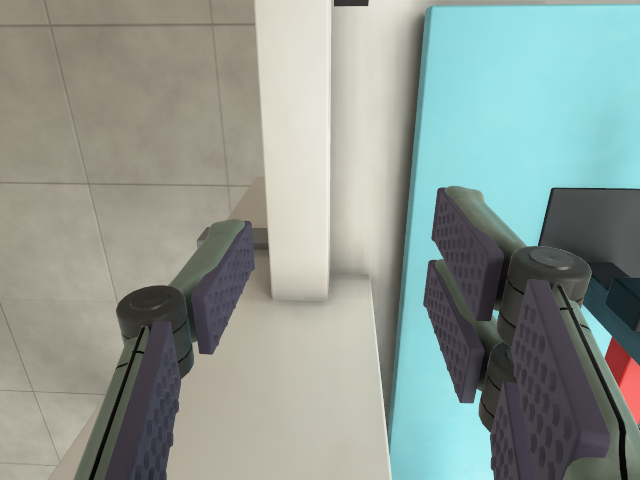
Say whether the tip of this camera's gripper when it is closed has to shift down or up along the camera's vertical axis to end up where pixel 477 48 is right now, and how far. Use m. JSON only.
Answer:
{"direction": "up", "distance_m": 0.146}

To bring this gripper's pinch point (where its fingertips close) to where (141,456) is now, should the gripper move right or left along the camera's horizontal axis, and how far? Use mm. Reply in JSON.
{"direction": "left", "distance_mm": 33}

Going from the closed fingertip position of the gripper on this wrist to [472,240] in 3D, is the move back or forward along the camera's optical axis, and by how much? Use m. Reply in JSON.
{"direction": "back", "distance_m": 0.029}

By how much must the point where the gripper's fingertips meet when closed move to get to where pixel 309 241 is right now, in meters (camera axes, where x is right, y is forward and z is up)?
(-0.015, 0.218, 0.008)

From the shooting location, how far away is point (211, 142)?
1267 mm

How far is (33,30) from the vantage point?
116.4 centimetres

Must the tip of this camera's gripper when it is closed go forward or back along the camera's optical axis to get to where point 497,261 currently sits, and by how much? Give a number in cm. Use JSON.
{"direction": "back", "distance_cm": 3.8}

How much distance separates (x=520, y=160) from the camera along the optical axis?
13.09 inches

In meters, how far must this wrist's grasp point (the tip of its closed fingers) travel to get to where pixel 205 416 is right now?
0.176

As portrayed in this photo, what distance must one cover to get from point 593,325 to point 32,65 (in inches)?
57.79

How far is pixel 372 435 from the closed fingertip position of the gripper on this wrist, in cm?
15.5

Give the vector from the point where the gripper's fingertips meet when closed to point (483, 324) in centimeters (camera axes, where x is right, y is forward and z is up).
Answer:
(3.7, -2.0, -1.3)

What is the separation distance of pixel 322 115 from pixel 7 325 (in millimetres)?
1813

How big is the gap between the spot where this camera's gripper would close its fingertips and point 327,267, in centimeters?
22.8

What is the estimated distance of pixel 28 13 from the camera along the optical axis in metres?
1.146

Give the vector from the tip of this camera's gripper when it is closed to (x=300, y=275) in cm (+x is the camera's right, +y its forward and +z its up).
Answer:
(-2.3, 23.2, -2.1)

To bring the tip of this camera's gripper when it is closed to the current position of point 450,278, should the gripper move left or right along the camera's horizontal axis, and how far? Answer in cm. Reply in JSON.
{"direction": "right", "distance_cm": 3.5}

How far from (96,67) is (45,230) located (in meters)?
0.591

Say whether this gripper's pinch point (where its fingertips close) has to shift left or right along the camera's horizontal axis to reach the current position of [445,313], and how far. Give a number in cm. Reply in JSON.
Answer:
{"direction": "right", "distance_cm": 3.0}

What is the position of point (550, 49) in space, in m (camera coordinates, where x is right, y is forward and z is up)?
(0.164, 0.299, 0.136)
